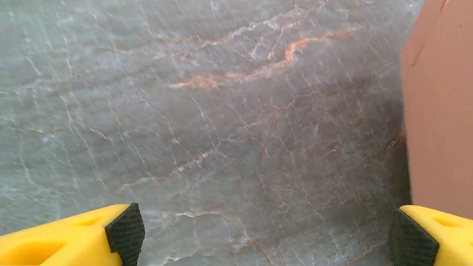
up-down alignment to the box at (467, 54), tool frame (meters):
up: 0.024
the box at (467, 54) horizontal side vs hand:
right
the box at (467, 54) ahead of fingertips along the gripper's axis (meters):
0.079
